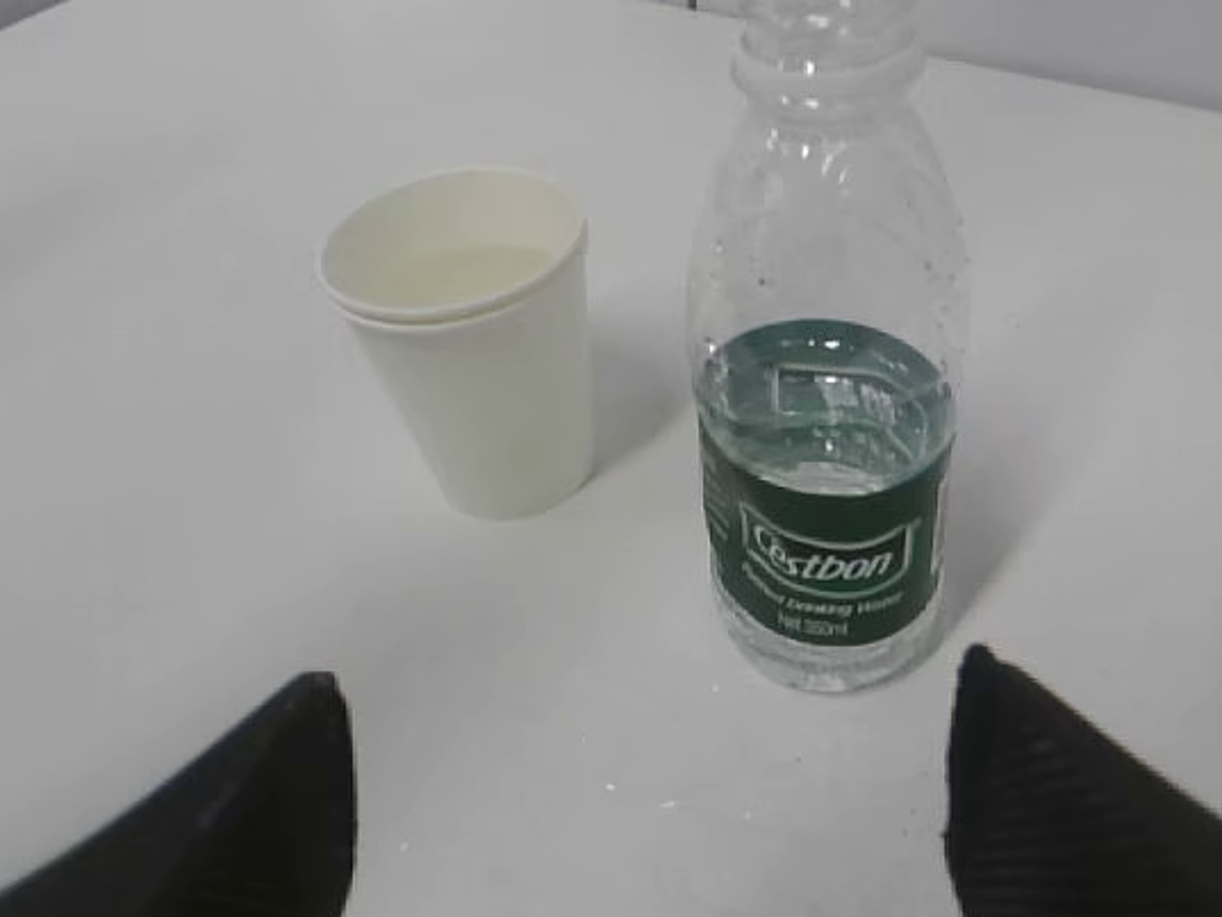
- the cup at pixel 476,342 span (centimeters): 10.4
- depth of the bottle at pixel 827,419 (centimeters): 22.9
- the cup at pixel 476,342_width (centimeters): 6.5
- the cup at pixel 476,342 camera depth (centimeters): 29.2
